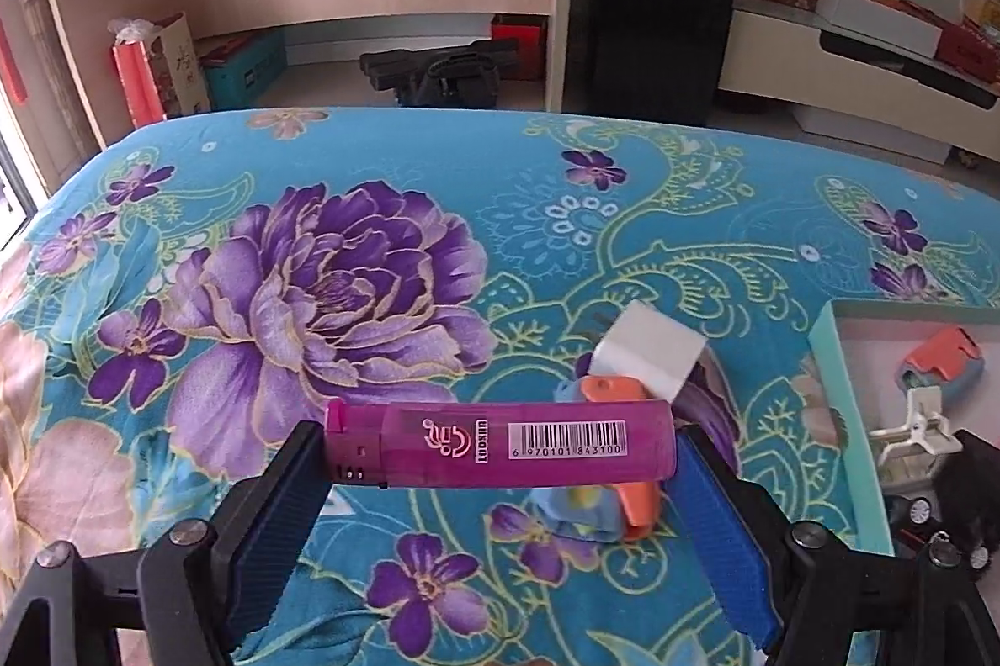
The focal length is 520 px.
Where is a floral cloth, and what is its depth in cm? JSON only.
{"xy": [230, 273], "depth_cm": 28.1}
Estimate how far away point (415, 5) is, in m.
1.25
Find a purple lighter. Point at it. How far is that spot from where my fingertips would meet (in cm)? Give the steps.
Where the fingertips would meet: pixel (494, 422), depth: about 13.1 cm
Purple lighter: pixel (618, 440), depth: about 10.8 cm
Ahead = object depth - fingertip depth = 10.8 - 13.1 = -2.3 cm
Right of the fingertips: about 2.7 cm
Down from the fingertips: about -0.1 cm
Straight-line distance = sqrt(ahead^2 + right^2 + down^2) = sqrt((-2.3)^2 + 2.7^2 + (-0.1)^2) = 3.5 cm
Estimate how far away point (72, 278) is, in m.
0.27
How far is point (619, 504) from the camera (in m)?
0.18
